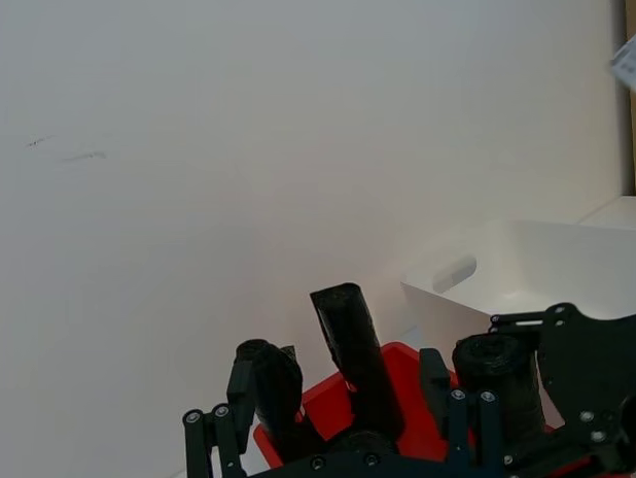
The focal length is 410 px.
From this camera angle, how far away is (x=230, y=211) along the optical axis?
442mm

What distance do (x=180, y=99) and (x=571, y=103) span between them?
2.086 feet

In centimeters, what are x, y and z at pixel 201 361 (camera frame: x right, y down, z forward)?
(-12.9, 13.5, 44.9)

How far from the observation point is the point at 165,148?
1.328ft

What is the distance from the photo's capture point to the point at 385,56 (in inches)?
19.81

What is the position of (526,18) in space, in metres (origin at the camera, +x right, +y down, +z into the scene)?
(0.314, -0.332, 0.600)

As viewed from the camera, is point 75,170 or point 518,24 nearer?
point 75,170

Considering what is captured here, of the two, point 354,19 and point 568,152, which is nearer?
point 354,19

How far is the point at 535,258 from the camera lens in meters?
0.52

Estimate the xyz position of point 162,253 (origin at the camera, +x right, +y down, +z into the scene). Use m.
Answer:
(-0.160, 0.015, 0.416)

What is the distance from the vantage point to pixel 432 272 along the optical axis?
0.52 m

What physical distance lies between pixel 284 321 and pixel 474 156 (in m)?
0.37

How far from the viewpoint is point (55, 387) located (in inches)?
15.24

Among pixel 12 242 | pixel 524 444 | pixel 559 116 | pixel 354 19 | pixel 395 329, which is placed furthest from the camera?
pixel 559 116

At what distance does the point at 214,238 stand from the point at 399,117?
0.28 metres

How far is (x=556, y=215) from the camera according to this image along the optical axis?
0.70 meters

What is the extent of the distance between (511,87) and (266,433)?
1.913ft

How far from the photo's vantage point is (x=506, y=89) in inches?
23.80

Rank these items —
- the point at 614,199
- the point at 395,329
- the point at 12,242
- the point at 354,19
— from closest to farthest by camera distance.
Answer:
the point at 12,242 → the point at 354,19 → the point at 395,329 → the point at 614,199

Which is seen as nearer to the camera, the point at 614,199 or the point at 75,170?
the point at 75,170

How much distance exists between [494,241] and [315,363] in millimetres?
292

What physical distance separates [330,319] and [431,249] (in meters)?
0.27

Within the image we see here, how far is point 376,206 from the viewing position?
20.82 inches
